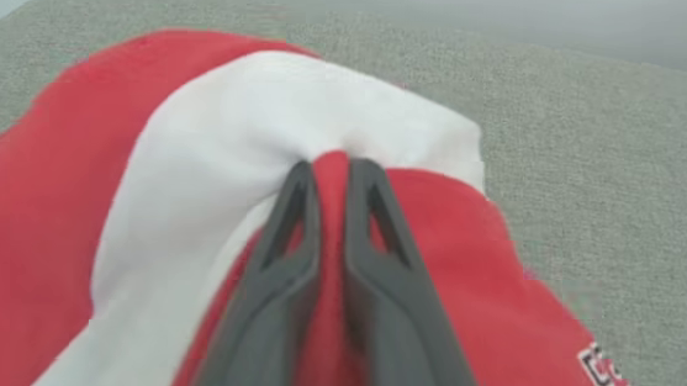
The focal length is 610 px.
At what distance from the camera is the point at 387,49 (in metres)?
0.259

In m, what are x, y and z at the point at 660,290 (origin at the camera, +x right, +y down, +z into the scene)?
(0.106, 0.032, 0.211)

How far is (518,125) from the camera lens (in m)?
0.241

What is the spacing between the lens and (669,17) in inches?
16.62

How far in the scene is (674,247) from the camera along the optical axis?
220 millimetres

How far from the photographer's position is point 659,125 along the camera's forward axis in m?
0.250

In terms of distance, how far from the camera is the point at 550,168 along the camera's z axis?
0.759 feet

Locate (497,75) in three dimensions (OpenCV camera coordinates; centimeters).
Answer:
(6.5, -5.0, 25.6)

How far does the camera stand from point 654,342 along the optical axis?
20.3 cm

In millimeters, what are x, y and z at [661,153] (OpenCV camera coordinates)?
(125, -16, 242)

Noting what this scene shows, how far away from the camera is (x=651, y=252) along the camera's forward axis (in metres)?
0.218

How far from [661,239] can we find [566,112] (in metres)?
0.060

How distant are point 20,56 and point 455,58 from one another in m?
0.192

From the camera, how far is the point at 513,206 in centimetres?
22.1
